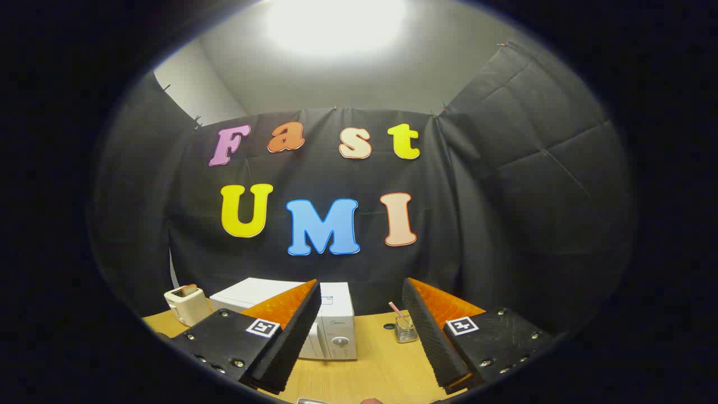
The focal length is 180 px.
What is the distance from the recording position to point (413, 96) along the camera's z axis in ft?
6.13

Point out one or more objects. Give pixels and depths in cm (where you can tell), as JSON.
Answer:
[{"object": "wooden table", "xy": [376, 370]}, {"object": "white microwave", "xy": [335, 325], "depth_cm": 33.6}, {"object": "cream toaster", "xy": [188, 303]}, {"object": "small glass jar", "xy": [405, 331]}]

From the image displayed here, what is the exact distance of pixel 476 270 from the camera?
2.038 feet

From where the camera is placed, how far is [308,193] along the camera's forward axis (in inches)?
34.69

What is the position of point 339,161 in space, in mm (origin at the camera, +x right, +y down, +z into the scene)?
(-128, -290, 935)

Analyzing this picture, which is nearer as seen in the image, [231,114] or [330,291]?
[330,291]

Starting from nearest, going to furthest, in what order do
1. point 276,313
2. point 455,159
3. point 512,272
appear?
point 276,313 → point 512,272 → point 455,159

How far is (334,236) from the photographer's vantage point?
0.85m

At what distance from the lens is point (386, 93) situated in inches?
73.36

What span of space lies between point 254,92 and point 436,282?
9.958 ft

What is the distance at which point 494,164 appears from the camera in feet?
1.92

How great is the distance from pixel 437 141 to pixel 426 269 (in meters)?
0.82

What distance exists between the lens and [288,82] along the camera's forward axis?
1631 mm

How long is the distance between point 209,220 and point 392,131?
1238 mm

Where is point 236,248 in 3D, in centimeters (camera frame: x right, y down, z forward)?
(-66.1, 23.6, 76.7)

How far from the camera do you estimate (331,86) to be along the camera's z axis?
69.24 inches

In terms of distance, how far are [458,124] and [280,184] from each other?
39.89 inches

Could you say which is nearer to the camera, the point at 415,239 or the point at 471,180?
the point at 471,180
